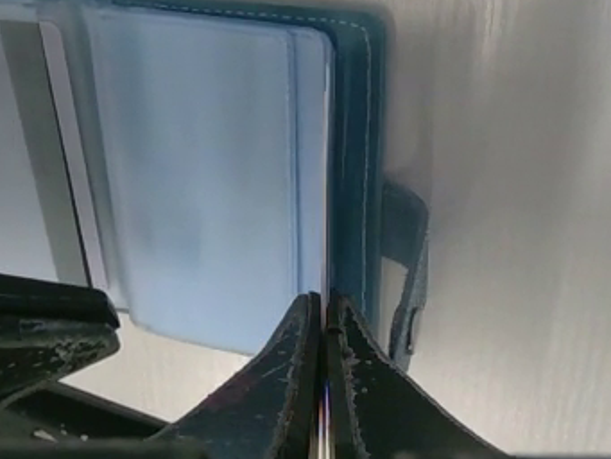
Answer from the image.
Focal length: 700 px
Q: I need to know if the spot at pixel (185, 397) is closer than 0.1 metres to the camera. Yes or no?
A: no
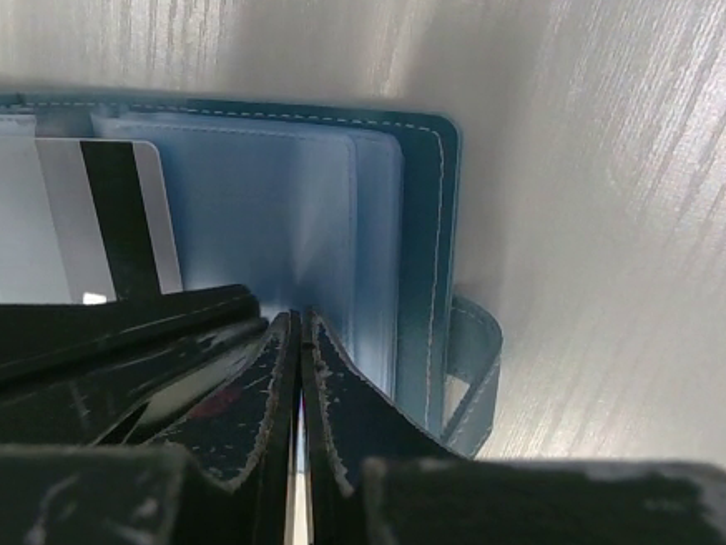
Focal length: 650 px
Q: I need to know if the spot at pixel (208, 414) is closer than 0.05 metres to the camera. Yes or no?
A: no
